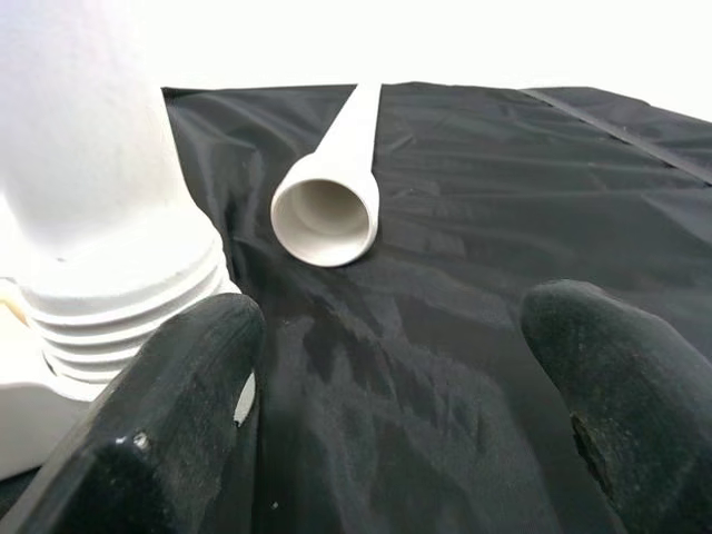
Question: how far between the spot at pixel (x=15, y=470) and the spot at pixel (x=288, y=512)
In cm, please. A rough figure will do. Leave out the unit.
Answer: 8

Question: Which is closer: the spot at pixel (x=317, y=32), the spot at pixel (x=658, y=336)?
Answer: spot at pixel (x=658, y=336)

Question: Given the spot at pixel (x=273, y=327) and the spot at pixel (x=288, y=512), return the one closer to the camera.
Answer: spot at pixel (x=288, y=512)

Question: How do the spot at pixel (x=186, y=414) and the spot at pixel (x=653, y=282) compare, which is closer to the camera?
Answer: spot at pixel (x=186, y=414)

